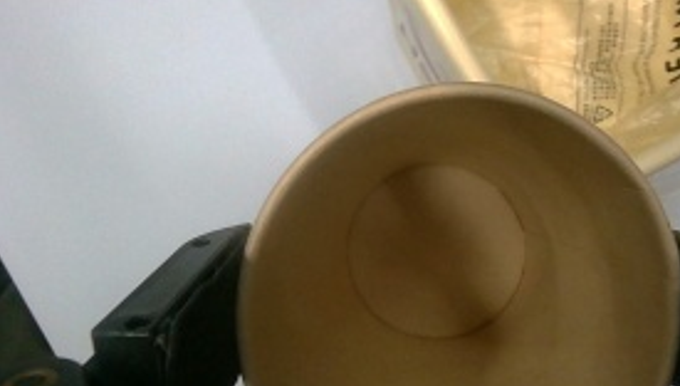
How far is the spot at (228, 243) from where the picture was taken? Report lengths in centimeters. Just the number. 8.6
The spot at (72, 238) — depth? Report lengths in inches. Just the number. 13.8
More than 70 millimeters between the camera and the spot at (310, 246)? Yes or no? Yes.
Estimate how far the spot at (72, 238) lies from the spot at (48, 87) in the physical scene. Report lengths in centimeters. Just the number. 9.5
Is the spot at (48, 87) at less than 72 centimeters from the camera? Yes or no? Yes.
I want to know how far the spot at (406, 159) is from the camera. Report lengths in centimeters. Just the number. 13.1
